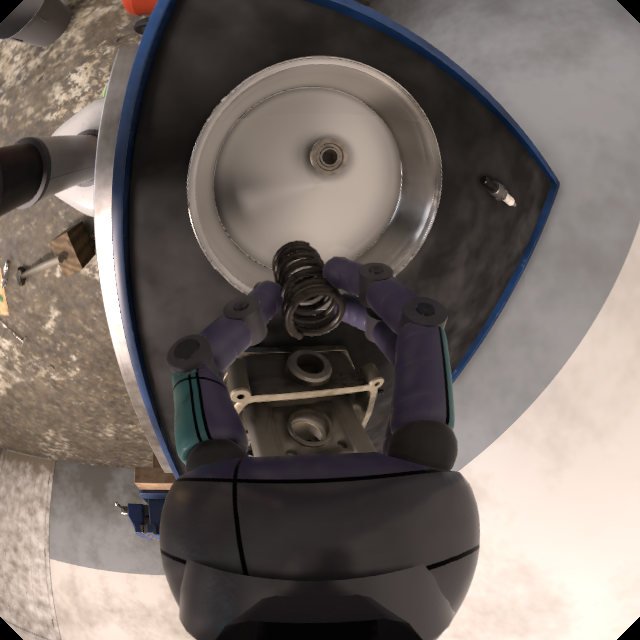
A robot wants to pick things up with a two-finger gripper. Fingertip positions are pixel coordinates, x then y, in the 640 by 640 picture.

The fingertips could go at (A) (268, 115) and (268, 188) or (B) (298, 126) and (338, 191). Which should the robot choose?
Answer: B

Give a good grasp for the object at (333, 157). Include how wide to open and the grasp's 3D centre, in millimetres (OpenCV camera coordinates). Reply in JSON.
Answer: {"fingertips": [[319, 191], [329, 122]], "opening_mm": 44, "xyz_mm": [3, -97, 136]}

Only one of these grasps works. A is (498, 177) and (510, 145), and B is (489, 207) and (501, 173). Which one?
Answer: B

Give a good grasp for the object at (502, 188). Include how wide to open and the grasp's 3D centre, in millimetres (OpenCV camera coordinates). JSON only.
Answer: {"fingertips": [[490, 207], [502, 176]], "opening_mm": 38, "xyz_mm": [182, -132, 205]}

